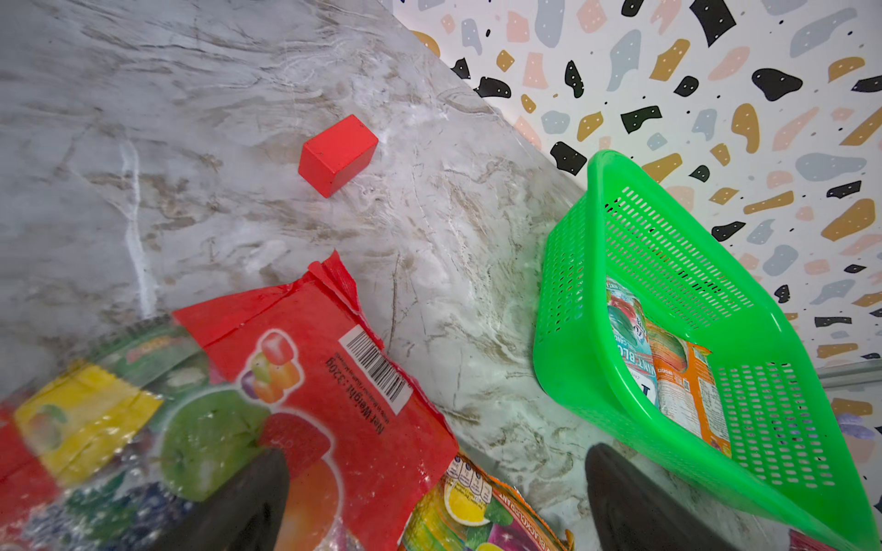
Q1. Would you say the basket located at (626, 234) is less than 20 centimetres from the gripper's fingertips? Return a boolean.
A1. False

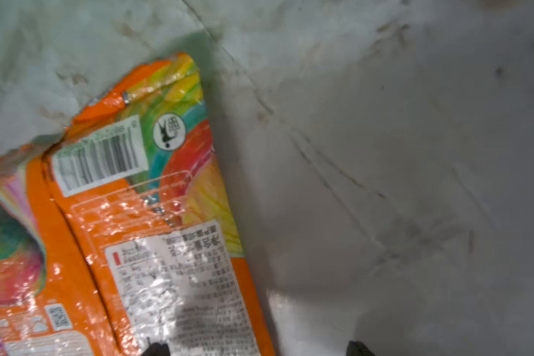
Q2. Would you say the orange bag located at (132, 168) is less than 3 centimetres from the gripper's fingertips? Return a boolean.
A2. False

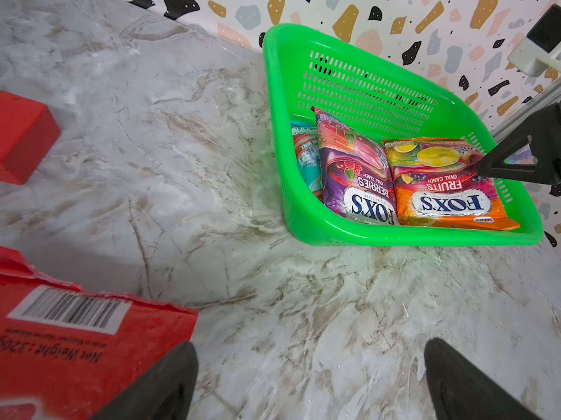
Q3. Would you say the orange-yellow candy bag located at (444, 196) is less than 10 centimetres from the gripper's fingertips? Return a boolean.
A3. False

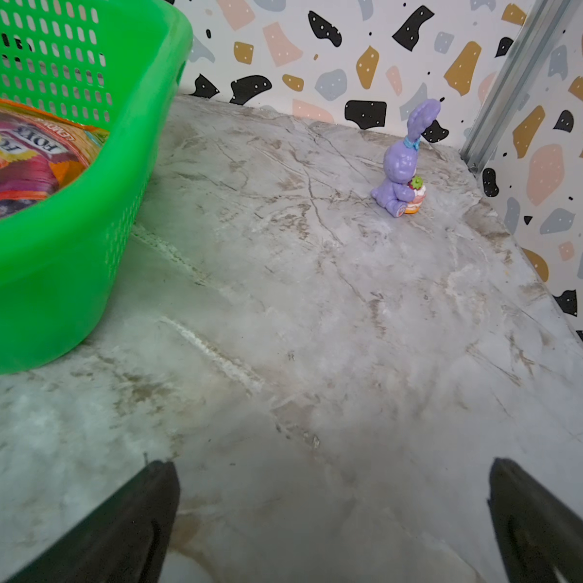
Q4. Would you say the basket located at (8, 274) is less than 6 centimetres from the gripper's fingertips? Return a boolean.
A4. False

